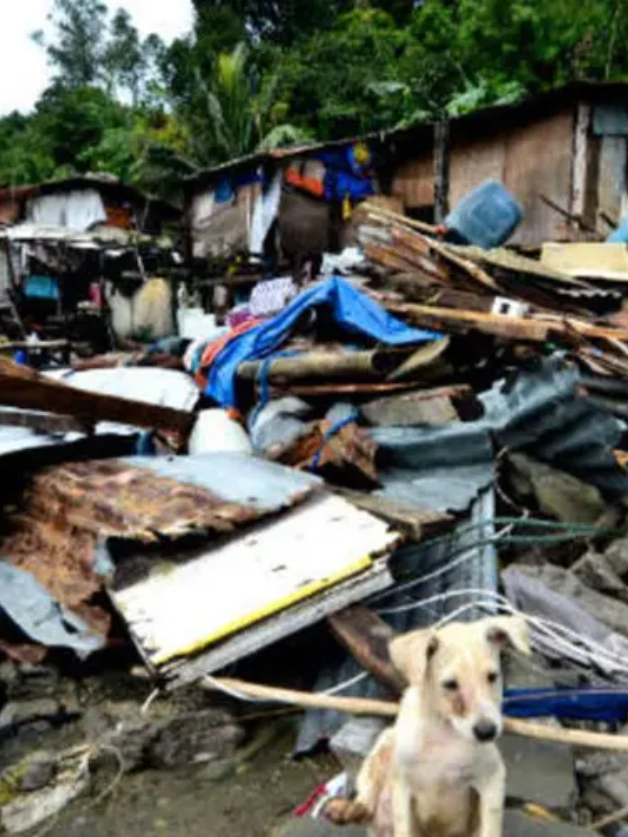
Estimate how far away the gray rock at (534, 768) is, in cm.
238.2
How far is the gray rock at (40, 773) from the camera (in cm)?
307.9
